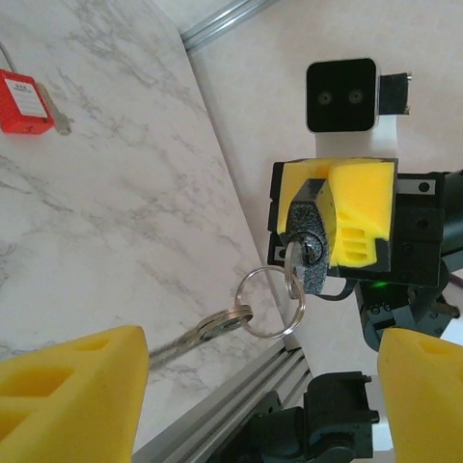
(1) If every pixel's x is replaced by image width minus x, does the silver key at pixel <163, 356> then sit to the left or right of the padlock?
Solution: left
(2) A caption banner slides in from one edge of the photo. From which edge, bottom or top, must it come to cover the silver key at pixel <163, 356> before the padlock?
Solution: bottom
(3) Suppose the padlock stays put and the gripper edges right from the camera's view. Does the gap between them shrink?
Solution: no
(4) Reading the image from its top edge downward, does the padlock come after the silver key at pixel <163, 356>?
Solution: no
